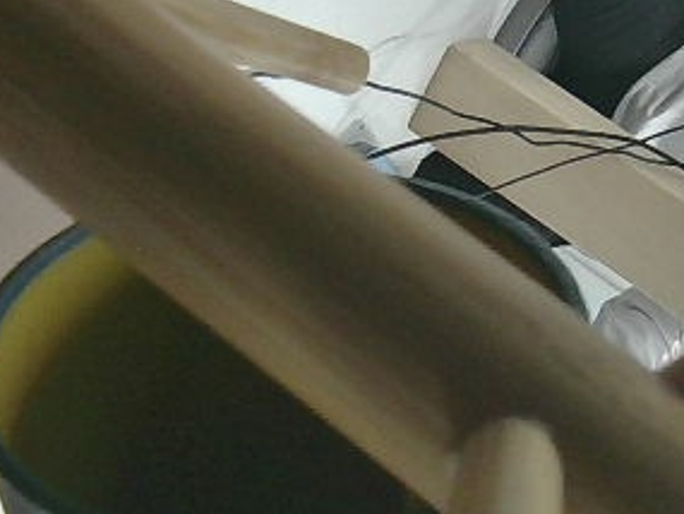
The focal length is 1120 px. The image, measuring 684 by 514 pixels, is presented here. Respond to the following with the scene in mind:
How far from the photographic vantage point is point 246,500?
0.180m

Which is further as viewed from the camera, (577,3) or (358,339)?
(577,3)

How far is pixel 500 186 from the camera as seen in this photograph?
1063 millimetres

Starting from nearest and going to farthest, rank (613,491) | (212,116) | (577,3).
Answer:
(613,491) < (212,116) < (577,3)

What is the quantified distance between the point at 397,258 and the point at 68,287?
0.071m

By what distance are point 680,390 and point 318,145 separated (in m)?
0.046

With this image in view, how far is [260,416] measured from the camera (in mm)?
181

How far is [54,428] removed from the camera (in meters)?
0.166

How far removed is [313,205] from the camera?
11.6cm

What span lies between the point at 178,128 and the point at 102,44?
0.013 metres

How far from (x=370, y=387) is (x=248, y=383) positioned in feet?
0.235

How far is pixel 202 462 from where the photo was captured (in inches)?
7.10

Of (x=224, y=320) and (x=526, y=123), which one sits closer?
(x=224, y=320)

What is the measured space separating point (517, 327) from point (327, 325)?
0.75 inches

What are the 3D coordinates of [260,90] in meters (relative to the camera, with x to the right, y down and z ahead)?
(-0.009, -0.018, 0.127)

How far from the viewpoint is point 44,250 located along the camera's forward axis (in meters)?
0.165

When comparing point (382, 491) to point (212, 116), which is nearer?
point (212, 116)

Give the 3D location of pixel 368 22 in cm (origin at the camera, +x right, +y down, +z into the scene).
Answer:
(2.2, -18.2, 88.7)

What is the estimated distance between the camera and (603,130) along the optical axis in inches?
41.17

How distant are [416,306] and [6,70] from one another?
0.172ft

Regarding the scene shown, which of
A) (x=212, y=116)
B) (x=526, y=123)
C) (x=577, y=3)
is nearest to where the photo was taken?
(x=212, y=116)

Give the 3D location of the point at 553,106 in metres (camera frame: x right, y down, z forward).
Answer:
(0.198, -0.141, 1.046)

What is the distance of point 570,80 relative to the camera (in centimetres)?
143.8
